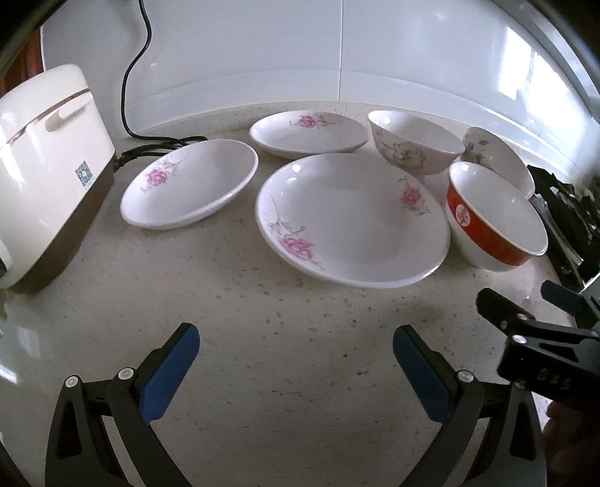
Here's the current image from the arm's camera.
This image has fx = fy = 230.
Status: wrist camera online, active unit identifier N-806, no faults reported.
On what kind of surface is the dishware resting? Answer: The dishware is resting on a pale, speckled countertop.
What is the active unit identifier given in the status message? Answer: The active unit identifier is N-806.
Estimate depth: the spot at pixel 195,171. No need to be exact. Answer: 0.21 m
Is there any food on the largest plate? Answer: No, the largest plate is empty.
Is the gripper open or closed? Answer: The gripper is open.
